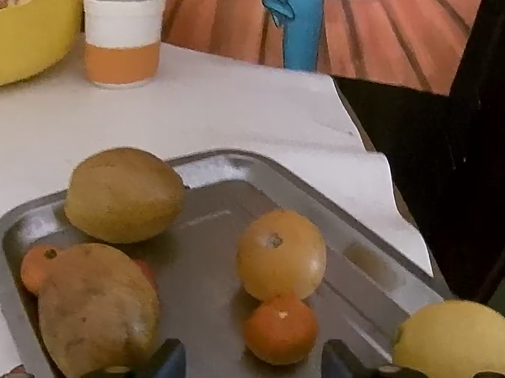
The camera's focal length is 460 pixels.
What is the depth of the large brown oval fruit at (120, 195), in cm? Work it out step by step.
Physical size ≈ 6.3 cm
Edges: (69, 184), (180, 208)
Apparent size = √((180 − 69)² + (208 − 184)²) = 114 px
Depth = focal length × physical size ÷ apparent size = 460 × 6.3 ÷ 114 = 25.4 cm
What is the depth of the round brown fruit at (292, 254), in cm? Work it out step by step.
Physical size ≈ 4.4 cm
Edges: (237, 254), (325, 254)
Apparent size = 325 − 237 = 88 px
Depth = focal length × physical size ÷ apparent size = 460 × 4.4 ÷ 88 = 23.0 cm
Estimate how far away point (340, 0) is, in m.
0.711
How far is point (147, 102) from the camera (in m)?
0.409
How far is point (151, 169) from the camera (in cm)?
24.3
